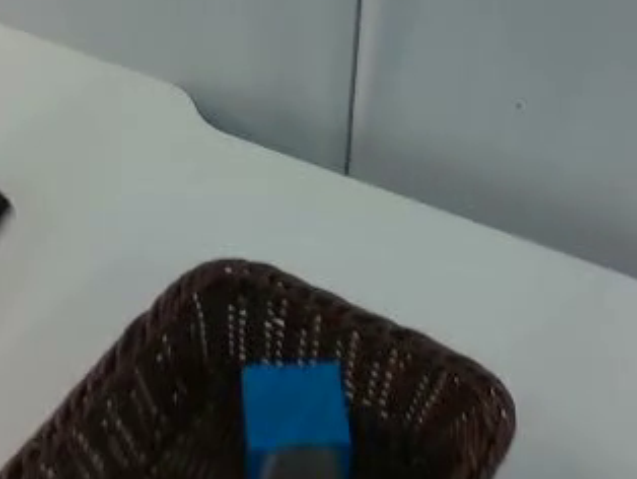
(1) How far off is the surface at 493,76 from the surface at 106,49 (mm)?
Solution: 302 millimeters
(2) The surface at 138,475 from the surface at 412,126, distance (mm)?
Solution: 299 millimeters
(3) What's the straight distance from the surface at 114,33 over to the surface at 542,199 (mm)?
Solution: 325 millimeters
(4) How much distance separates the camera from the surface at 493,76 (mm)?
Solution: 749 millimeters
(5) The surface at 412,126 is how far from the camera (mm)?
Solution: 807 millimeters
